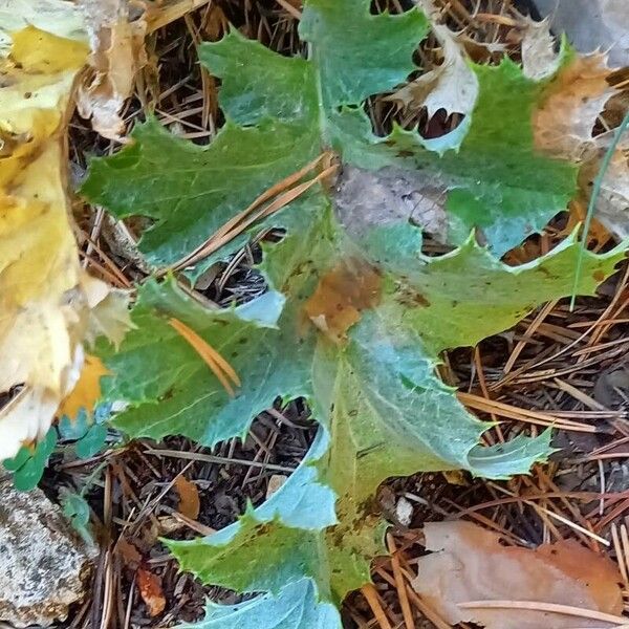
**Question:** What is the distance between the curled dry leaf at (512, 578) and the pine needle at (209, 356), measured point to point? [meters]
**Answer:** 0.151

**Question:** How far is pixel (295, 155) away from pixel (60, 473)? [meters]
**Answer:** 0.173

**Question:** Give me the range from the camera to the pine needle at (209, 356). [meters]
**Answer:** 0.461

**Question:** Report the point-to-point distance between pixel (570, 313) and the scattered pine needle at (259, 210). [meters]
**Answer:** 0.132

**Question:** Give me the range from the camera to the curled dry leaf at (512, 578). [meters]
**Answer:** 0.510

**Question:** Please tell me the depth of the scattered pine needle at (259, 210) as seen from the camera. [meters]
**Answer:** 0.504

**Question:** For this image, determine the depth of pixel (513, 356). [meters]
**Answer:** 0.530

